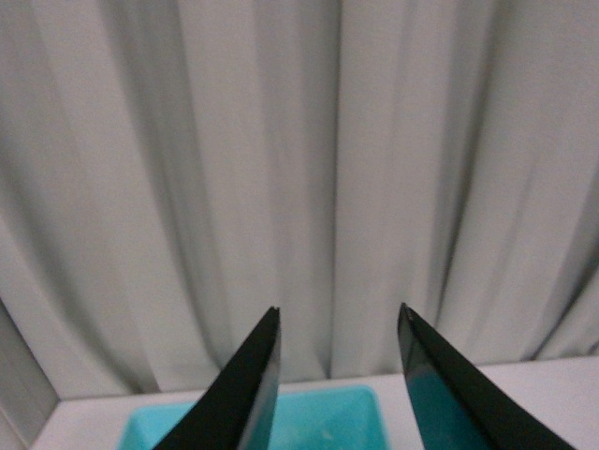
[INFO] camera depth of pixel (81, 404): 48 cm
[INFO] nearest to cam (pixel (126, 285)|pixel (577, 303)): pixel (126, 285)
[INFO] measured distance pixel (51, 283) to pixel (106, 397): 20 cm
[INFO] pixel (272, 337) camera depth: 8 cm
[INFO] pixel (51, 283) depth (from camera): 37 cm
